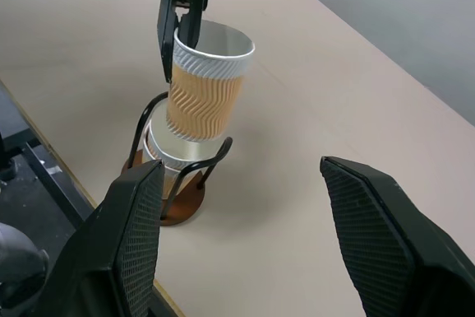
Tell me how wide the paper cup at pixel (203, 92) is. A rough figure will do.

About 56 millimetres across.

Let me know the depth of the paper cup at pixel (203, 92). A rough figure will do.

Roughly 251 millimetres.

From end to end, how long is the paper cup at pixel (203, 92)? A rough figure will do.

101 millimetres or so.

